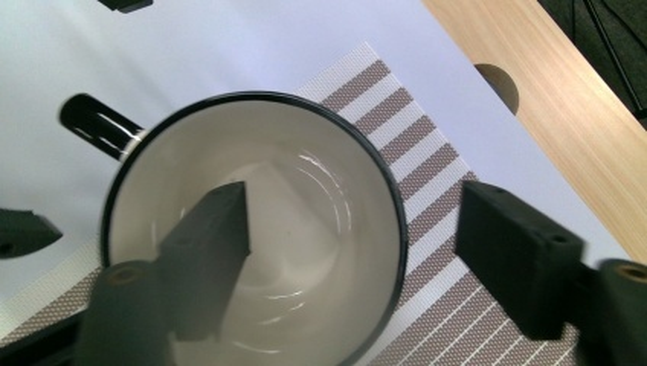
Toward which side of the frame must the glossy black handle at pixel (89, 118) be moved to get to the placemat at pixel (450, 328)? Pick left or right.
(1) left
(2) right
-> 2
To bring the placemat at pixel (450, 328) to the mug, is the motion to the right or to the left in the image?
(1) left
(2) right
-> 1
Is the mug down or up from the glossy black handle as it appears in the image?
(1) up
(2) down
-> 2
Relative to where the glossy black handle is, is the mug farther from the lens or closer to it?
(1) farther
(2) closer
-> 1
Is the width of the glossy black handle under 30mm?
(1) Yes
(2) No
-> 1
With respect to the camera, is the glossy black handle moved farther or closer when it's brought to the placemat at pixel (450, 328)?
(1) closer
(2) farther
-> 2
